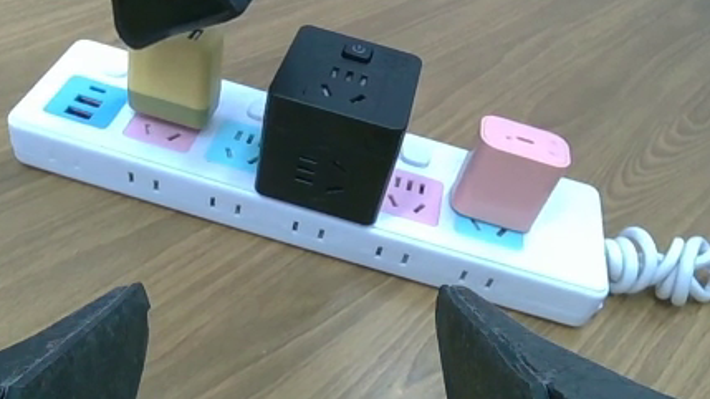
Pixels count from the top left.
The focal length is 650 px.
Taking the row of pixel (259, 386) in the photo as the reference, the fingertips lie above it.
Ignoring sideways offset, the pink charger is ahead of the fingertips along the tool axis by 0.120 metres.
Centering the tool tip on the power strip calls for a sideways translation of 0.110 metres to the left.
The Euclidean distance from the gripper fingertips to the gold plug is 0.181 metres.
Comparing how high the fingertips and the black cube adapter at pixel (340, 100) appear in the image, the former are lower.
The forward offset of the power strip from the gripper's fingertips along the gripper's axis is 0.150 metres.
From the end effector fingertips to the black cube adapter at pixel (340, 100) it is 0.134 metres.
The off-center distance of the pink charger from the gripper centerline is 0.095 metres to the right.
